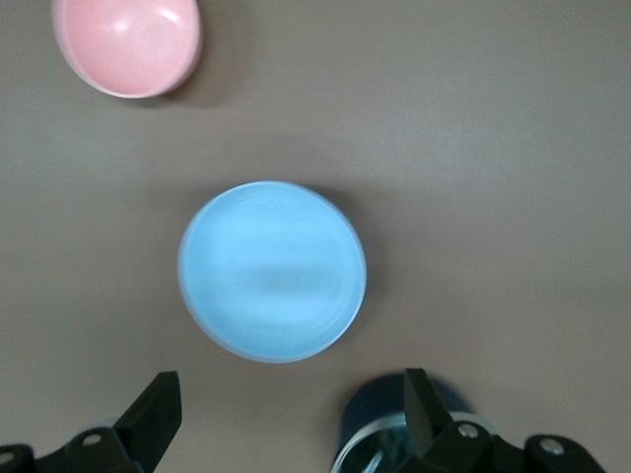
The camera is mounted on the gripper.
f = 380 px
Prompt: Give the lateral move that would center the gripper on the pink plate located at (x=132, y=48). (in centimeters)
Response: 18.2 centimeters to the left.

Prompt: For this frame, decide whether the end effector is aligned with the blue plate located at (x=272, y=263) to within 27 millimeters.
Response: nope

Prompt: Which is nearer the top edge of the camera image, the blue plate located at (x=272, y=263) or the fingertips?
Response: The blue plate located at (x=272, y=263) is closer to the top edge than the fingertips.

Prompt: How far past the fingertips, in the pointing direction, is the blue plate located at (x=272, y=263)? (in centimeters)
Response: 26.6 centimeters ahead.

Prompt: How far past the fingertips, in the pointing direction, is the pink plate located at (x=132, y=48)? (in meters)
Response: Looks like 0.265 meters.

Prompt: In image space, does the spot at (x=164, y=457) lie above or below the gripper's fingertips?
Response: The spot at (x=164, y=457) appears below the gripper's fingertips in the picture.

